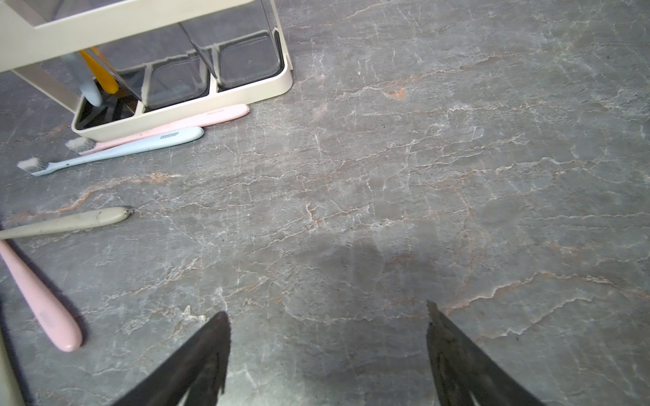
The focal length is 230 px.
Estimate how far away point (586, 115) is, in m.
0.191
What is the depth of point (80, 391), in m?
0.154
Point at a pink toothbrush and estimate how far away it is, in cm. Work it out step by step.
Pixel: (197, 120)
Edges: (70, 148), (249, 111)
Size in the image = sqrt((249 - 70)^2 + (148 - 111)^2) = 183 px
Actual size: about 18.4 cm
Depth = focal length * actual size / size in the image = 230 * 18.4 / 183 = 23.1 cm
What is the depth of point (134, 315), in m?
0.170
